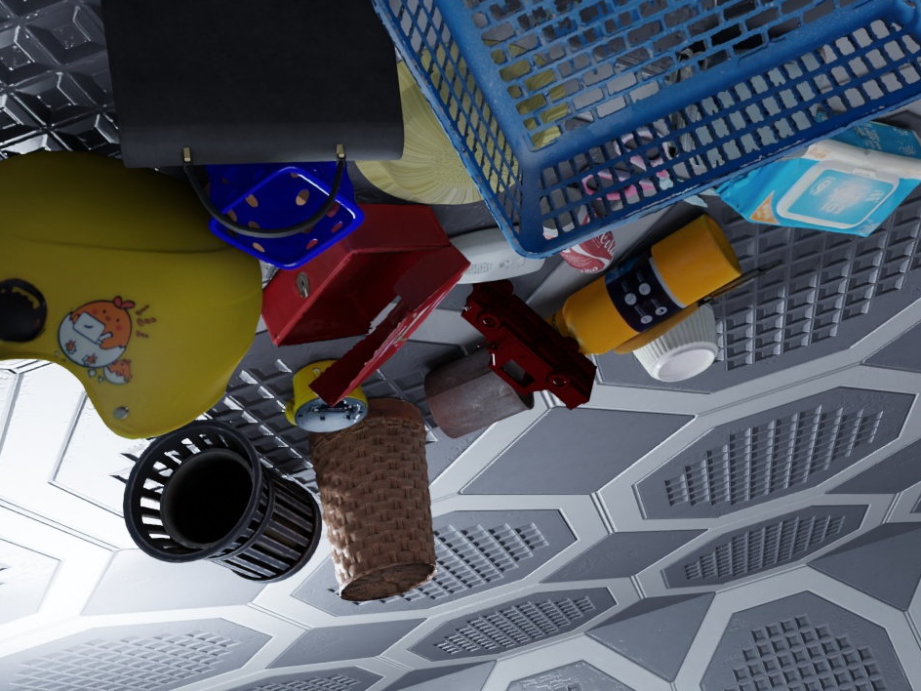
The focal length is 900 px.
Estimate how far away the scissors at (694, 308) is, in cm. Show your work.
Edges: (617, 354), (774, 262)
Physical size across the view ≈ 20.2 cm
Size in the image = sqrt((774 - 617)^2 + (354 - 262)^2) = 182 px
Distance = focal length * physical size / size in the image = 900 * 20.2 / 182 = 99.9 cm
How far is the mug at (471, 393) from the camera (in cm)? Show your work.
Edges: (441, 431), (530, 393)
Physical size across the view ≈ 11.6 cm
Size in the image = sqrt((530 - 441)^2 + (431 - 393)^2) = 97 px
Distance = focal length * physical size / size in the image = 900 * 11.6 / 97 = 107.6 cm
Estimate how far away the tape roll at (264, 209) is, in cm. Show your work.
Edges: (208, 195), (324, 195)
Physical size across the view ≈ 9.9 cm
Size in the image = 324 - 208 = 116 px
Distance = focal length * physical size / size in the image = 900 * 9.9 / 116 = 76.8 cm
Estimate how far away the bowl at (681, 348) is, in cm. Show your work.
Edges: (639, 362), (714, 312)
Physical size across the view ≈ 11.3 cm
Size in the image = sqrt((714 - 639)^2 + (362 - 312)^2) = 90 px
Distance = focal length * physical size / size in the image = 900 * 11.3 / 90 = 113.0 cm
